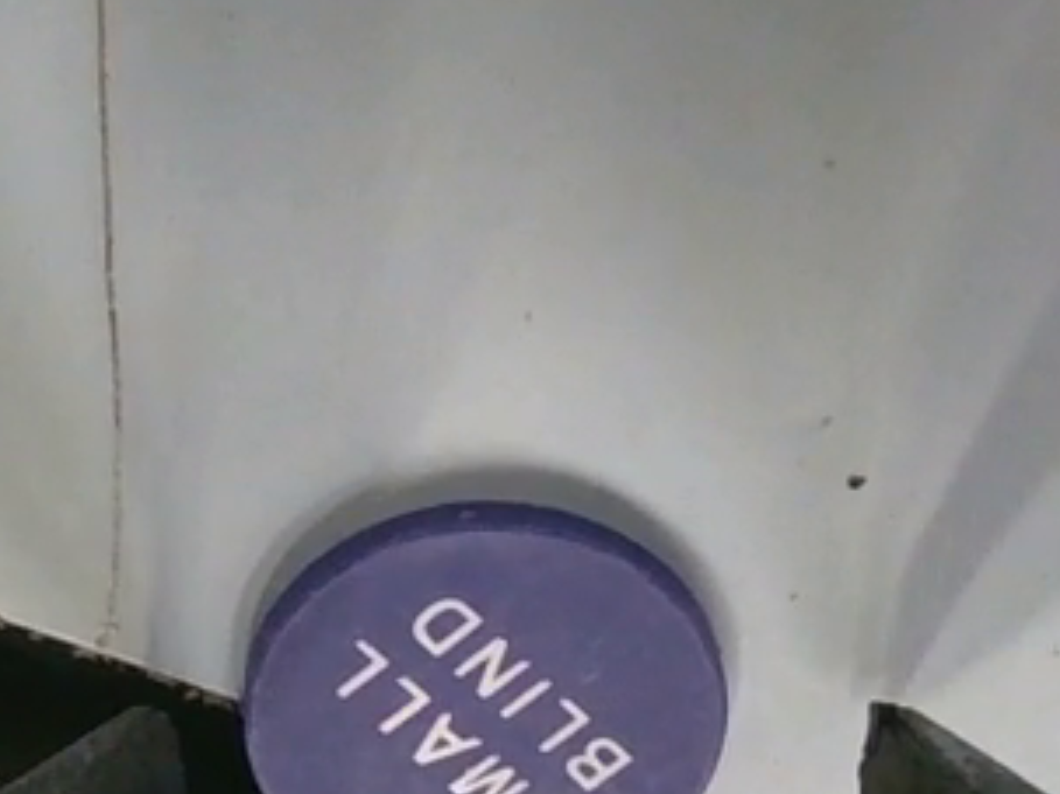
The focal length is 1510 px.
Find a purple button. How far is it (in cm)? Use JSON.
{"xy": [488, 690], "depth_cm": 14.8}
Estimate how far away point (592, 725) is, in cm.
15.1
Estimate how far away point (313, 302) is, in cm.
12.9
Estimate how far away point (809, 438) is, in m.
0.138
